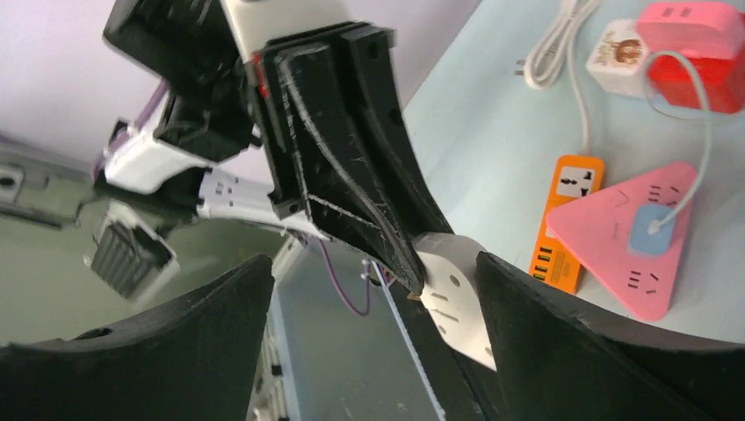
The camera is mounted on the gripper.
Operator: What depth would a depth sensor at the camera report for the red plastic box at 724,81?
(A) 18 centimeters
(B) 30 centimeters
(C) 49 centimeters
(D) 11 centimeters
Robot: B
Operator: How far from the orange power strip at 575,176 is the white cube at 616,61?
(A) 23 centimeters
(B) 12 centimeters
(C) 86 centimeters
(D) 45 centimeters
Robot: B
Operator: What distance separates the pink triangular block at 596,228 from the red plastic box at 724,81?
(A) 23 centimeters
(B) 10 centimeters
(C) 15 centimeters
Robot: C
